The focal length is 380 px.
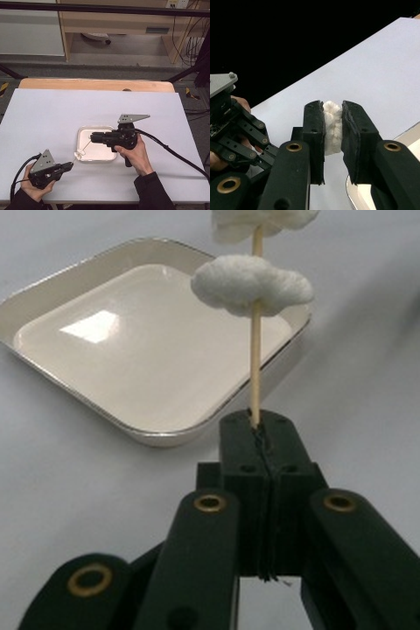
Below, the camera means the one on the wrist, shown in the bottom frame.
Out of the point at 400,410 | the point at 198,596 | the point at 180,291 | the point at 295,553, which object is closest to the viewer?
the point at 198,596

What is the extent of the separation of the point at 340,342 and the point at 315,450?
0.093 m

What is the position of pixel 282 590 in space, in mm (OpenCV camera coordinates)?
(28, 65, 143)

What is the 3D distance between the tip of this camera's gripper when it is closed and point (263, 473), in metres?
0.032

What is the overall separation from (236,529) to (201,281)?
0.074 m

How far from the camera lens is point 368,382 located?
0.222m

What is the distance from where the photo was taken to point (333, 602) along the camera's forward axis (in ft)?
0.213

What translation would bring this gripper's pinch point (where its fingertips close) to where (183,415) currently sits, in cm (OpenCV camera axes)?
(-2.5, -1.0, 8.2)

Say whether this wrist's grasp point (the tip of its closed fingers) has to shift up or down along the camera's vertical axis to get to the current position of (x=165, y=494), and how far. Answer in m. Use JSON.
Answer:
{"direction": "down", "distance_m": 0.025}

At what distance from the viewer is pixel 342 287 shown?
290 millimetres

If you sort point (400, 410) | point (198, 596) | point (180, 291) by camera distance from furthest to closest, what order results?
point (180, 291) > point (400, 410) > point (198, 596)

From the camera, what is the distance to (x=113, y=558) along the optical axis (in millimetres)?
62

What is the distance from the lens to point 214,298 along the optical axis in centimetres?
11.6

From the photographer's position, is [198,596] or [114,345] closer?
[198,596]

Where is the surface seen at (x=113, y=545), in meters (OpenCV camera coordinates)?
(-0.039, 0.050, 0.151)

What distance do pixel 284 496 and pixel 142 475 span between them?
0.342 feet

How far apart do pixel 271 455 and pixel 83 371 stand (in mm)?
154

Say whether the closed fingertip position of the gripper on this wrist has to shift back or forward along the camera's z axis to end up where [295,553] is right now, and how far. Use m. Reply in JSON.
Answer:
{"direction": "back", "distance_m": 0.033}

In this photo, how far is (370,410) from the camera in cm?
20.7

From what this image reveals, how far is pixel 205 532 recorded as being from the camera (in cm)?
6.4

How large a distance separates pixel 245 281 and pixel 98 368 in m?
0.135

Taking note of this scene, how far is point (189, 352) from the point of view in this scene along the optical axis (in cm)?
22.7

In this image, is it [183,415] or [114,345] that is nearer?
[183,415]

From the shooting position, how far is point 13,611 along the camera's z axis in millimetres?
134

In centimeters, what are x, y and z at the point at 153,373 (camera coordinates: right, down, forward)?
(-3.2, -2.6, 21.4)

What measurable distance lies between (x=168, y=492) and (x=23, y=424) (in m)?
0.082

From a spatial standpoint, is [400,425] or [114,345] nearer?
[400,425]
